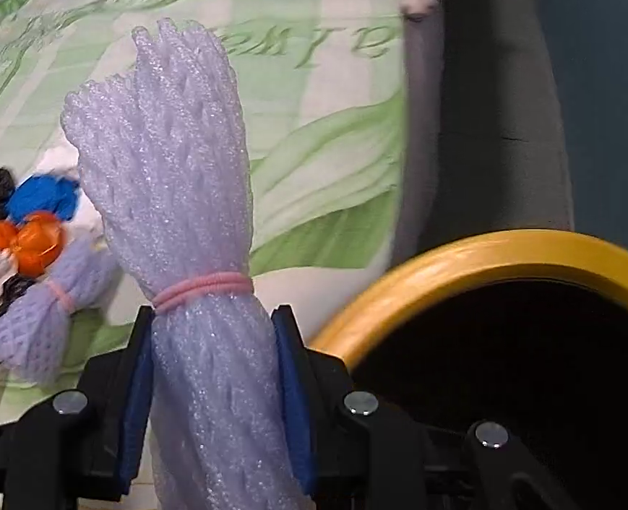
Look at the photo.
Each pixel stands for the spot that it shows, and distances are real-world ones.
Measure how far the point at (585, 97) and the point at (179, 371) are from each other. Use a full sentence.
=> The distance separating the point at (585, 97) and the point at (179, 371) is roughly 950 millimetres.
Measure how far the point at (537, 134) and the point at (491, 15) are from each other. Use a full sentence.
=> The distance separating the point at (537, 134) and the point at (491, 15) is roughly 538 millimetres.
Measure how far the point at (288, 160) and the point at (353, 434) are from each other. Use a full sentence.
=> The distance separating the point at (288, 160) and the point at (353, 434) is roughly 314 millimetres.
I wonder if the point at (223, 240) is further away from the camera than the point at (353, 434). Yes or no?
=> Yes.
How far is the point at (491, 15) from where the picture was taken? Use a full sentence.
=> The camera is separated from the point at (491, 15) by 1195 millimetres.
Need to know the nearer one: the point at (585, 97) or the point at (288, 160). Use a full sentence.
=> The nearer to the camera, of the point at (585, 97) and the point at (288, 160), is the point at (288, 160).
